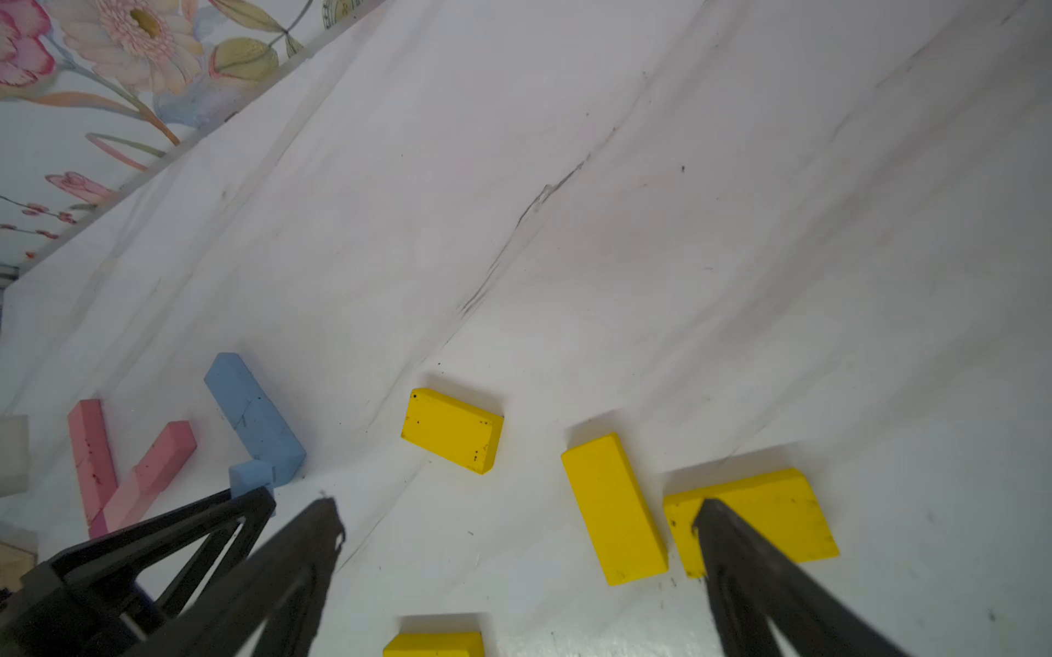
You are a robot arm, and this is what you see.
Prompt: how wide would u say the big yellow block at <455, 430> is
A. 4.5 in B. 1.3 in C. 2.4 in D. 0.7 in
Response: B. 1.3 in

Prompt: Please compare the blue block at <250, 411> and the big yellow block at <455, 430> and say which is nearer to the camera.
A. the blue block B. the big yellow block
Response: B. the big yellow block

